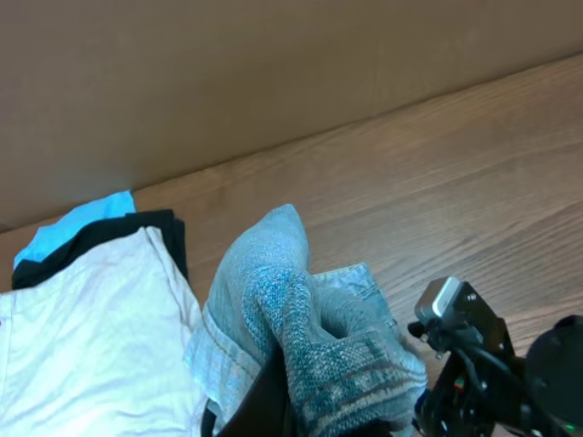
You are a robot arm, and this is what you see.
[INFO] farther object (pixel (288, 384) | pixel (552, 165)): Pixel (552, 165).
[INFO] larger camera distance pixel (432, 312) or pixel (528, 390): Pixel (432, 312).
[INFO] pixel (124, 142) camera distance: 23 inches.
[INFO] pixel (326, 120) camera distance: 26 inches.
[INFO] pixel (553, 177) camera depth: 23 inches.
[INFO] line length pixel (432, 312) to pixel (552, 165): 17 inches.
